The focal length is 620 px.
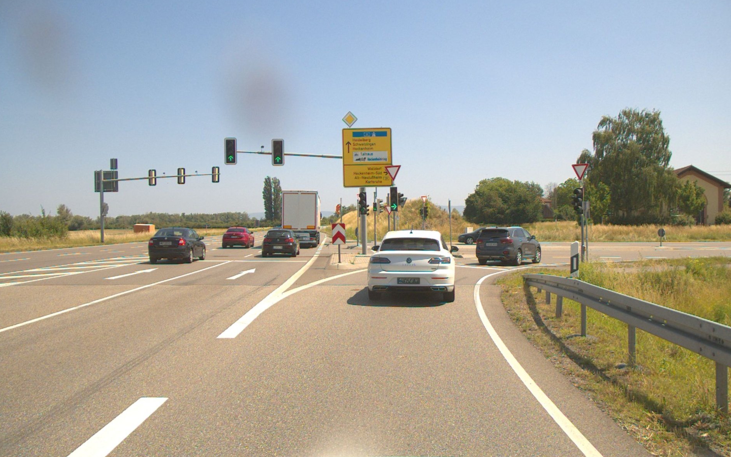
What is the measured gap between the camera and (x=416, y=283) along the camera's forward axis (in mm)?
11766

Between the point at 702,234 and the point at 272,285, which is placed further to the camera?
the point at 702,234

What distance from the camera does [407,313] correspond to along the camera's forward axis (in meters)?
11.3

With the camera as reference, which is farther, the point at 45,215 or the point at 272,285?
the point at 45,215

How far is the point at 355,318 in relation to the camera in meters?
10.5

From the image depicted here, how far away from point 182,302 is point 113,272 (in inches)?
396

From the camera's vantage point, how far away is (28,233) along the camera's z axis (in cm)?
4557

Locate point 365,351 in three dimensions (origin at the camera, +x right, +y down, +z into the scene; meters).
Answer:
(0.00, 1.46, 7.78)

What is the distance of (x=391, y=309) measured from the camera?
11612 millimetres

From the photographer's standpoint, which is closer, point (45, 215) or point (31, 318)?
point (31, 318)

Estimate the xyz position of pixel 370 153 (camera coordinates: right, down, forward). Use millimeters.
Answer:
(261, -3807, 33356)

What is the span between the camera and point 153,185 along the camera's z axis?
5517 cm

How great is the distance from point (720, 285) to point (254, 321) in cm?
2206

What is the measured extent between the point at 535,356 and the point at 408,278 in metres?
4.67

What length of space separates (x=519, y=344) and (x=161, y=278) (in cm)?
1364

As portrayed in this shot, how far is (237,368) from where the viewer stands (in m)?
6.76

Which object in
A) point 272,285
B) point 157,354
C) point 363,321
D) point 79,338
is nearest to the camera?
point 157,354

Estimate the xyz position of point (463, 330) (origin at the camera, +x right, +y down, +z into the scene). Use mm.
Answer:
(1499, 1476, 9484)

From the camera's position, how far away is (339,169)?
110ft

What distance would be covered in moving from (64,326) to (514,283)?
10.9 metres

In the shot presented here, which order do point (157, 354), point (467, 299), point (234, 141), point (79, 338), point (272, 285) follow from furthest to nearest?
point (234, 141), point (272, 285), point (467, 299), point (79, 338), point (157, 354)

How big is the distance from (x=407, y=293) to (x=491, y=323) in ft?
7.66

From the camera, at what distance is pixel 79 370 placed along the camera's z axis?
679 cm
